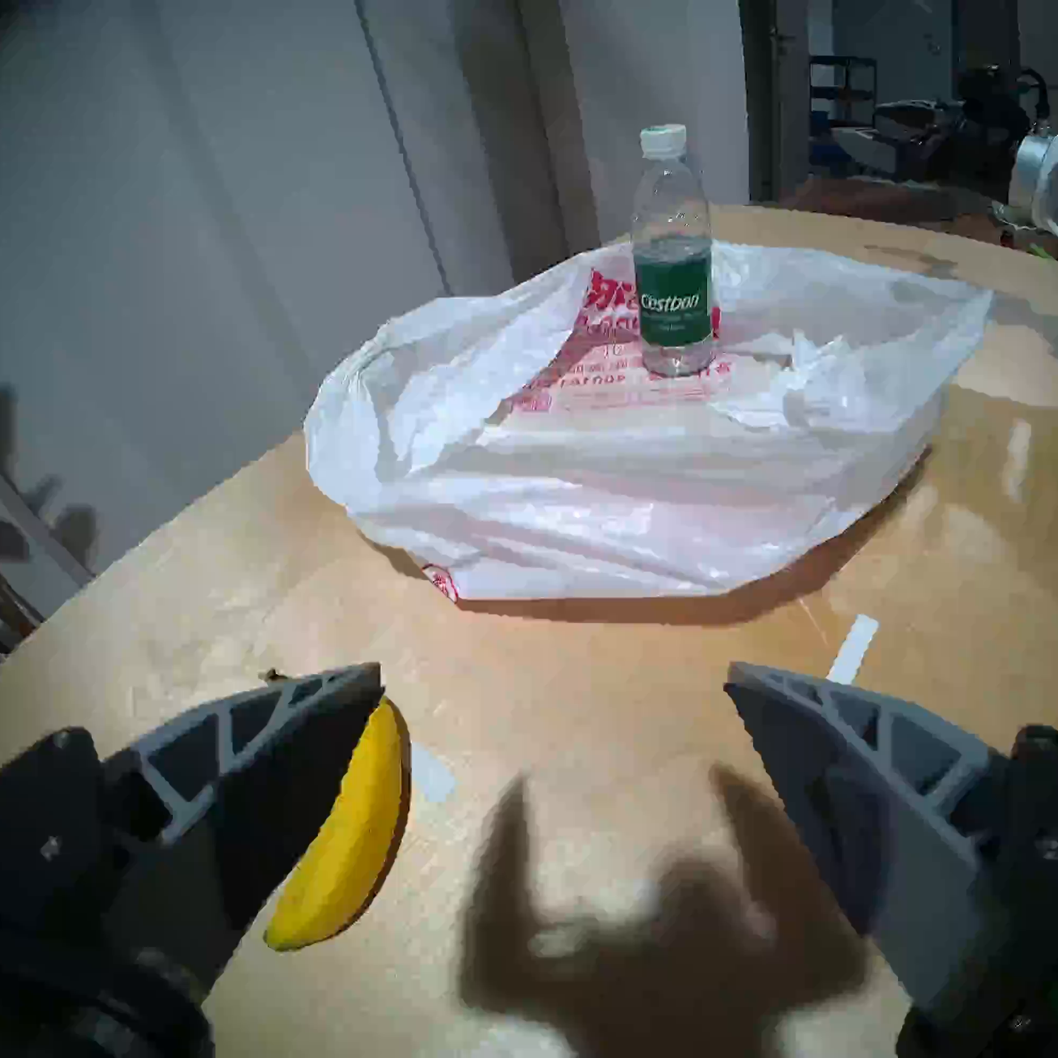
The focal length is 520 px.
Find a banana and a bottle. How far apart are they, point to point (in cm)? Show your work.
Banana: pixel (343, 865), depth: about 19.0 cm
Bottle: pixel (671, 229), depth: about 35.3 cm
Offset in the image plane: about 38.4 cm
Depth offset = 35.3 - 19.0 = 16.3 cm
Distance = sqrt(offset in the image plane^2 + depth offset^2) = sqrt(38.4^2 + 16.3^2) = 41.7 cm
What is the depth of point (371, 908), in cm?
20.0
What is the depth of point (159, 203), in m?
1.061
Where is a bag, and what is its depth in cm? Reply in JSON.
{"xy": [604, 464], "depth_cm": 23.3}
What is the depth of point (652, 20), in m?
1.795
